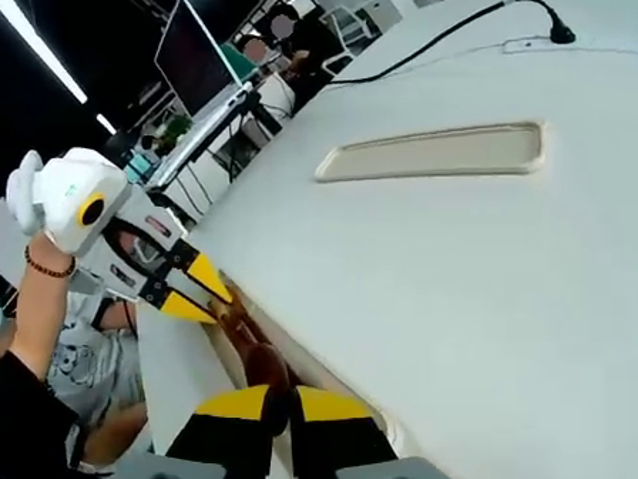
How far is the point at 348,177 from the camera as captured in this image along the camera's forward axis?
0.28 meters

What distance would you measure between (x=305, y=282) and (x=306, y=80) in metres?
1.95

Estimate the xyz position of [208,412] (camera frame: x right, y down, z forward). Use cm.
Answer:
(-3.3, 5.5, 7.9)

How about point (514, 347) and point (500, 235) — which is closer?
point (514, 347)

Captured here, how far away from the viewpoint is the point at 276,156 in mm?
464

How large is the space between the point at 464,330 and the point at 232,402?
0.342 feet

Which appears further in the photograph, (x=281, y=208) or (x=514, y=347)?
(x=281, y=208)

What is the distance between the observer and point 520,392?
89 millimetres

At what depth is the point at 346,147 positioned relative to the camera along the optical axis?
32.6cm

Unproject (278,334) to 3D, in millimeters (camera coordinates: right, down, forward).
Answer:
(-27, 65, 198)

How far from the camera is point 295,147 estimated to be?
43.7cm

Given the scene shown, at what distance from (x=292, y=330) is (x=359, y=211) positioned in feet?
0.34

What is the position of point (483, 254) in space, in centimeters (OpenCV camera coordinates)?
(8.7, 0.7, 14.3)

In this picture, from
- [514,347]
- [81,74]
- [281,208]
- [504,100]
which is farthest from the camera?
[81,74]

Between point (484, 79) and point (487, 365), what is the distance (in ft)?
0.91

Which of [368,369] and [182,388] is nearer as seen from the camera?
[368,369]

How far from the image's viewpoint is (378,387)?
13.1 cm

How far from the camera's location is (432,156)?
0.22 m

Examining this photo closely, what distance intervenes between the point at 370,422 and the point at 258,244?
0.24 meters

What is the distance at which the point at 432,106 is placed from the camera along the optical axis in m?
0.27

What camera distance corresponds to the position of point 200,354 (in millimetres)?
238

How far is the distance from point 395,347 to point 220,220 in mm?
357

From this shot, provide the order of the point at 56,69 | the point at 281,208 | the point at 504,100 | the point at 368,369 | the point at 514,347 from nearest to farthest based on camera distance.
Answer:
the point at 514,347
the point at 368,369
the point at 504,100
the point at 281,208
the point at 56,69
